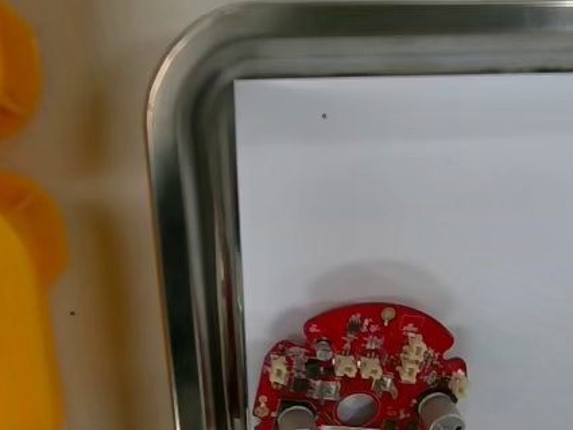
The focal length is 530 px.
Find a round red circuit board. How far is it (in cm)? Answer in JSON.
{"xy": [359, 387], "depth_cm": 22.8}
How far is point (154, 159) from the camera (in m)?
0.175
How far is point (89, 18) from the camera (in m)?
0.188
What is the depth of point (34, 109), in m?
0.192
